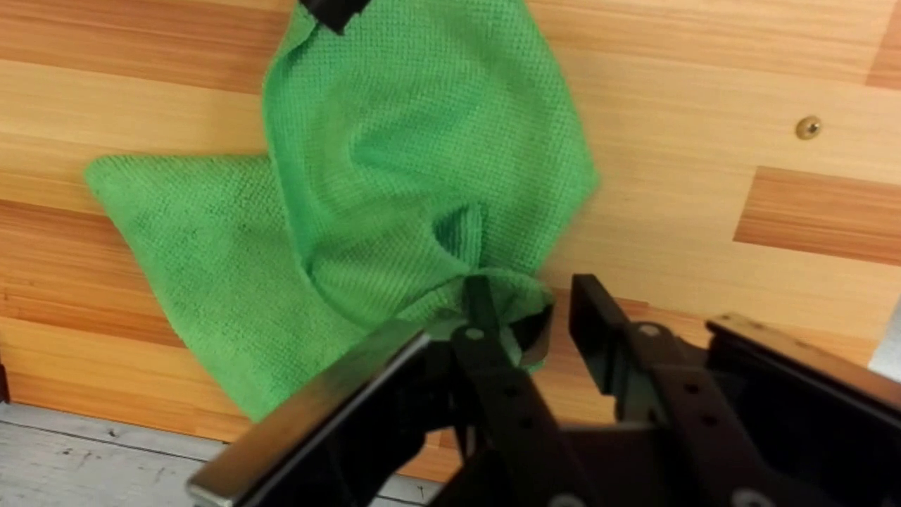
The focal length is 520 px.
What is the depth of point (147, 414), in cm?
24.0
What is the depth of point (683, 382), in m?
0.099
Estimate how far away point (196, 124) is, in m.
0.189
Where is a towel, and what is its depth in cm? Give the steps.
Pixel: (417, 187)
Edges: (140, 265), (571, 100)
Span in the image = sqrt((571 - 140)**2 + (265 - 100)**2) = 462 px
True span ~ 17.0 cm
Distance from the camera = focal length * true span / span in the image = 520 * 17.0 / 462 = 19.1 cm
